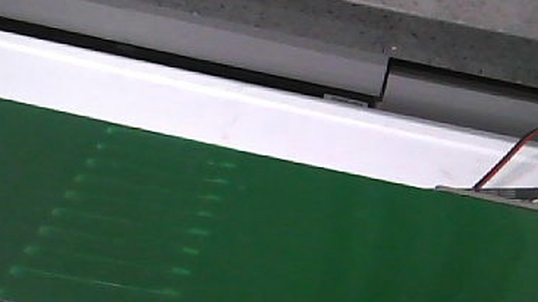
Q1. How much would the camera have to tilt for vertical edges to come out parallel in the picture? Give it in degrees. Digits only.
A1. 38

